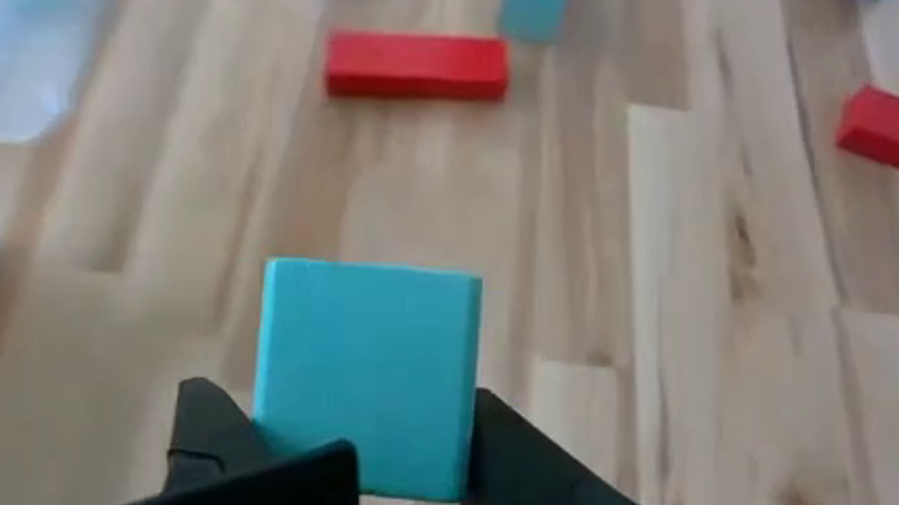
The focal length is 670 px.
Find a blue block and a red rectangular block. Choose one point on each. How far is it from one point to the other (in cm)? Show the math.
Blue block: pixel (368, 324), depth ≈ 9.0 cm
Red rectangular block: pixel (895, 130), depth ≈ 31.4 cm
Difference across the image ≈ 26.2 cm
Depth difference = 31.4 − 9.0 = 22.4 cm
Distance = √(difference across the image² + depth difference²) = √(26.2² + 22.4²) = 34.5 cm
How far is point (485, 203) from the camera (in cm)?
30.9
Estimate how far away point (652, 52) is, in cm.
34.8
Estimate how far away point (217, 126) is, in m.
0.32
